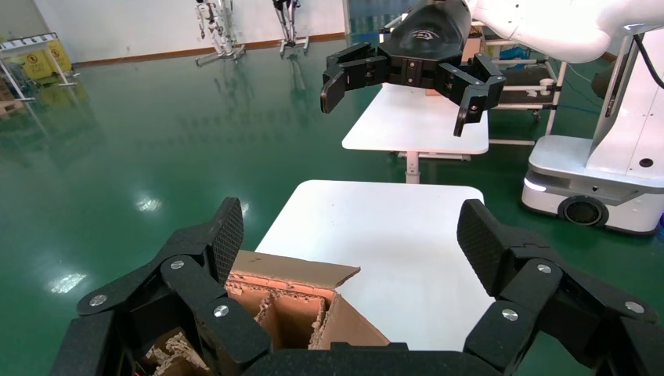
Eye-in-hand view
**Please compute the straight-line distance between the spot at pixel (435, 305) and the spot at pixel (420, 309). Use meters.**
That's roughly 0.032m.

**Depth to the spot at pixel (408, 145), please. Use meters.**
1.338m.

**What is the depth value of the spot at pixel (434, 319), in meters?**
Somewhere near 0.671m.

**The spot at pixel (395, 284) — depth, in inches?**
The depth is 29.8in.

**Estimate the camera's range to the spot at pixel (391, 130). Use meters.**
It's about 1.488m away.

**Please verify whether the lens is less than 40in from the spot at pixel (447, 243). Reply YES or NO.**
YES.

